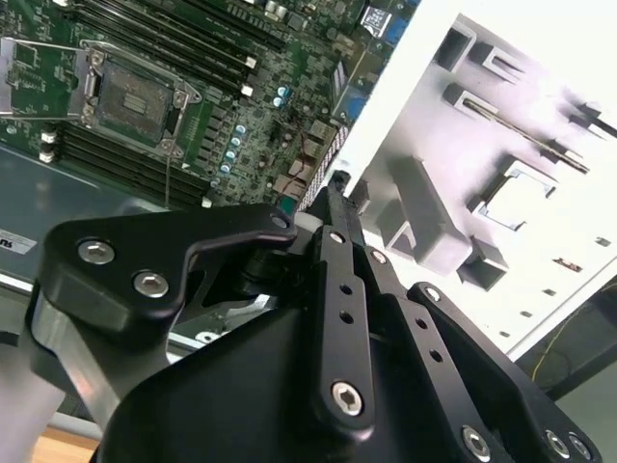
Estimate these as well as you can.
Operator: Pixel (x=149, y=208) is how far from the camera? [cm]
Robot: 38.1 cm.
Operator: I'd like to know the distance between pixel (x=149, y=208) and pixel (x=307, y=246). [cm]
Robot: 30.8 cm.
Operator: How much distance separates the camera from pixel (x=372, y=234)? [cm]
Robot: 41.0 cm.
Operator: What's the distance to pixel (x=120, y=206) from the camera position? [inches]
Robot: 14.2 in.
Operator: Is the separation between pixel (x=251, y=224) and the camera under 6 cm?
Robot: No.
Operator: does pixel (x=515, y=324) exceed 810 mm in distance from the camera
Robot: No.
